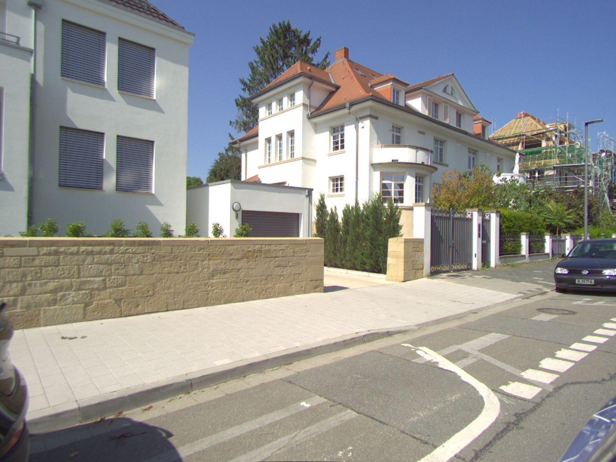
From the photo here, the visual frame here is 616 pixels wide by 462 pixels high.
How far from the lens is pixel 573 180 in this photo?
139 ft

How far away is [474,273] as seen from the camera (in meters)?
13.0

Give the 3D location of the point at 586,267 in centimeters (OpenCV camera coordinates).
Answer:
(724, 91, 1014)

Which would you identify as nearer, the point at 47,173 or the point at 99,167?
the point at 47,173

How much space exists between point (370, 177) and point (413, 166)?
243 centimetres

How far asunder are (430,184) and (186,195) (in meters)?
14.5

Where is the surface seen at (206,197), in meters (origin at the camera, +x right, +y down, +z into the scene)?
(-3.73, -1.19, 14.00)

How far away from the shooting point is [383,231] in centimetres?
1276

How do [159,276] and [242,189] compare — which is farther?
[242,189]

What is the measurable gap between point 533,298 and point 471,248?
478 cm

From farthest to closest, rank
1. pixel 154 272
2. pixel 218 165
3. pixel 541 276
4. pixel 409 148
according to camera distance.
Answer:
pixel 218 165
pixel 409 148
pixel 541 276
pixel 154 272

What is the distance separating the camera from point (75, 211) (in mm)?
10912

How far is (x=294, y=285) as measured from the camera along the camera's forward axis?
28.5 feet

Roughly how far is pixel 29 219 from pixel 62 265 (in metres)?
5.88

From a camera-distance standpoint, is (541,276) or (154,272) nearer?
(154,272)

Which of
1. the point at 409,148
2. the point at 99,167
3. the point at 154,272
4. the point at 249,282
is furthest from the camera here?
the point at 409,148

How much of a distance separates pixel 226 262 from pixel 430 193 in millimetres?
17148

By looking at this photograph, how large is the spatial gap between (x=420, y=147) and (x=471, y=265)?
28.7 ft

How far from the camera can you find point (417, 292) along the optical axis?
9786 mm

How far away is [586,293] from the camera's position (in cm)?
1034

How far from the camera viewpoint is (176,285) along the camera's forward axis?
6842 mm

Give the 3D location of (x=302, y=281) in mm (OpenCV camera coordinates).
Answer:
(-124, 1120, 8814)

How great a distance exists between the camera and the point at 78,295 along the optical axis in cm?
582
